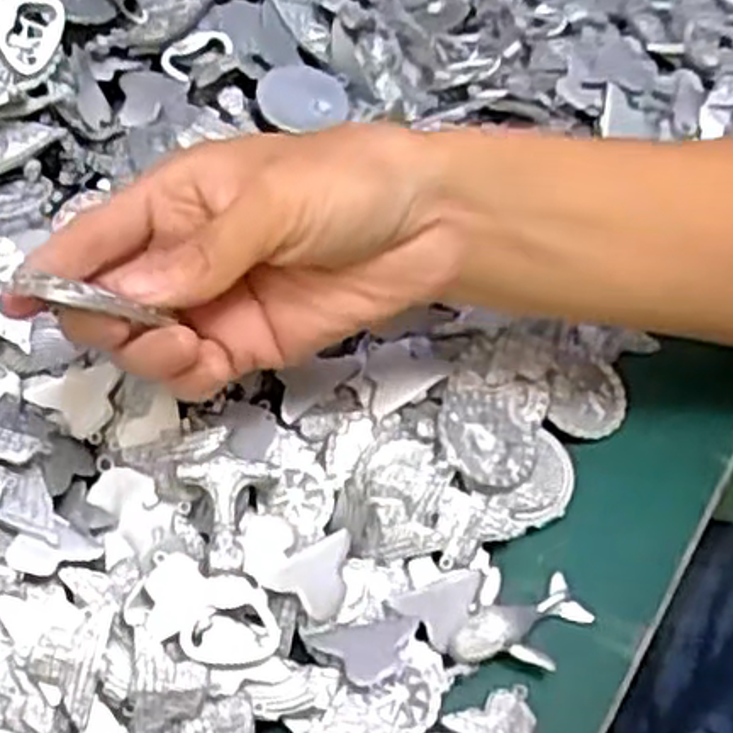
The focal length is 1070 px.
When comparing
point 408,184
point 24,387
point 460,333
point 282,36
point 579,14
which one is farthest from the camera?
point 579,14

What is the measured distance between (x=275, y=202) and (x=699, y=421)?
20.5 centimetres

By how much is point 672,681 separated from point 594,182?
261mm

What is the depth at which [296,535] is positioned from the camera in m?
0.35

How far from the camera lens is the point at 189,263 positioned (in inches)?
11.83

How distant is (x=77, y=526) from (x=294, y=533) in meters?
0.07

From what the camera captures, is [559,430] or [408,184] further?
[559,430]

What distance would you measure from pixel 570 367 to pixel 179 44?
7.86 inches

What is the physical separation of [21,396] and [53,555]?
6.0 centimetres

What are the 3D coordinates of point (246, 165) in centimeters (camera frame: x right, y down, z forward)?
(-3.6, -5.9, 31.4)

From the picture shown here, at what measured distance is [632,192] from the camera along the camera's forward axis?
1.137ft

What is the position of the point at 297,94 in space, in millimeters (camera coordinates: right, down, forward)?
(-29, -109, 437)

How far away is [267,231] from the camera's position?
303 mm

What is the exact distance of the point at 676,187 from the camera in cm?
35.1

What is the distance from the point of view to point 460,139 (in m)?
0.33

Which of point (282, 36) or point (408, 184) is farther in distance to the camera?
point (282, 36)

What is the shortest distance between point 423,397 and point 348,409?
2.7cm

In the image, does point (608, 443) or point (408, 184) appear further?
point (608, 443)

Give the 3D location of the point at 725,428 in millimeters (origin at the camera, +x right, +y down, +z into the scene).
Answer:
(131, 24, 423)

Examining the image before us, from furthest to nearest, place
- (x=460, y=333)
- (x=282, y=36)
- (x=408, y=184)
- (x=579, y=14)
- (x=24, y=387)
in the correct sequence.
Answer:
(x=579, y=14)
(x=282, y=36)
(x=460, y=333)
(x=24, y=387)
(x=408, y=184)

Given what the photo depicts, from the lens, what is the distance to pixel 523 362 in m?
0.40

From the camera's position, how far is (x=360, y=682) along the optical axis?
13.20 inches

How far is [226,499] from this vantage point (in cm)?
33.6
